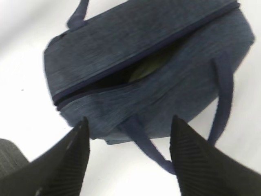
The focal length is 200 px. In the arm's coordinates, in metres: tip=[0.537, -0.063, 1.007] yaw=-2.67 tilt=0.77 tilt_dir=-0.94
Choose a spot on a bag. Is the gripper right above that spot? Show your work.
Bag: at (123, 53)
Spot straight below the gripper: (139, 142)
Gap right in the picture: about -0.012 m
Gap up in the picture: about 0.081 m
Picture right, in the arm's axes = (cos(yaw), sin(yaw)) = (cos(-2.67), sin(-2.67)) = (-0.891, -0.454)
Picture up, in the arm's axes = (-sin(yaw), cos(yaw)) = (0.454, -0.891)
Move = gap right * picture right + gap up * picture up = -0.012 * (-0.891, -0.454) + 0.081 * (0.454, -0.891) = (0.047, -0.067) m
Target = tip + move = (0.537, -0.063) + (0.047, -0.067) = (0.584, -0.130) m
Distance to move = sqrt(0.047^2 + (-0.067)^2) = 0.082 m
Lined up (within 0.02 m)? 0.082 >= 0.02, so no
